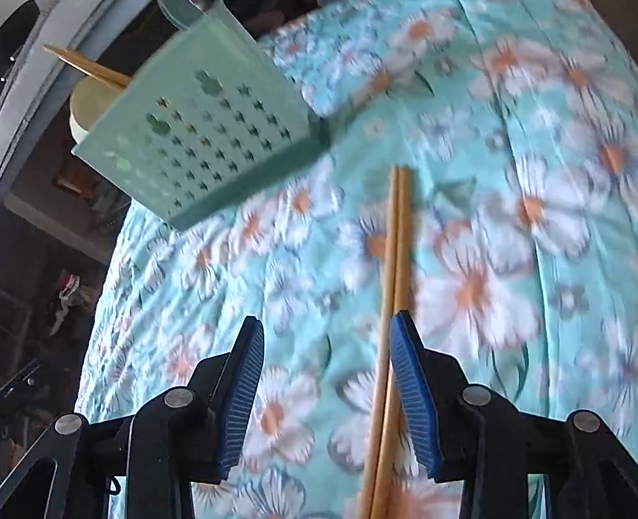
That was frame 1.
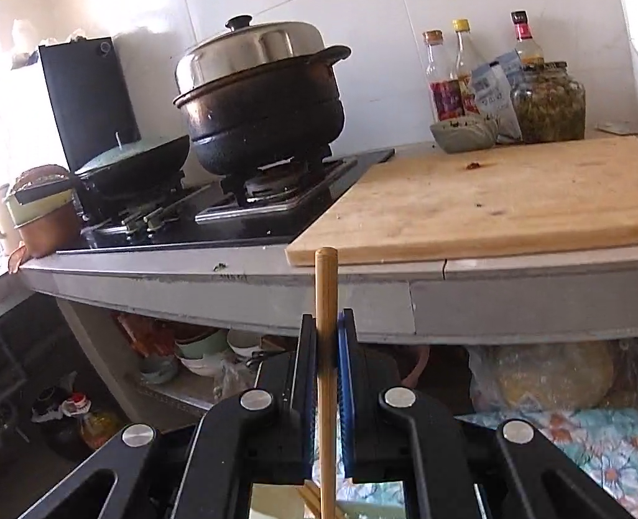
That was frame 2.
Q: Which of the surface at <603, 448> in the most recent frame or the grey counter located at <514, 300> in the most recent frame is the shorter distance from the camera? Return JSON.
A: {"answer": "grey counter located at <514, 300> in the most recent frame"}
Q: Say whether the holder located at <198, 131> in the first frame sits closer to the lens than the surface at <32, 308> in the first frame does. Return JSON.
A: {"answer": true}
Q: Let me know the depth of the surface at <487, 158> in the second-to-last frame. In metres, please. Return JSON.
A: {"answer_m": 0.193}
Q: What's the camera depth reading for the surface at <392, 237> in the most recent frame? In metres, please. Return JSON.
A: {"answer_m": 0.340}
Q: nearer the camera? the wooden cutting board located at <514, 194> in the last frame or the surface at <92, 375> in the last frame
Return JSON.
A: {"answer": "wooden cutting board located at <514, 194> in the last frame"}
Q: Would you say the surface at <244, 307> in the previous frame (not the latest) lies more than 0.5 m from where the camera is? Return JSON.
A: {"answer": false}
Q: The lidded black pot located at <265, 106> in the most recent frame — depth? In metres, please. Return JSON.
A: {"answer_m": 0.516}
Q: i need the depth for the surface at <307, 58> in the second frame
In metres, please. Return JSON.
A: {"answer_m": 0.504}
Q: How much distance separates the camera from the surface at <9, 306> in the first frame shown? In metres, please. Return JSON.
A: {"answer_m": 1.163}
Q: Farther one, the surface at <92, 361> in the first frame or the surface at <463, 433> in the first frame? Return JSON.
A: {"answer": "surface at <92, 361> in the first frame"}
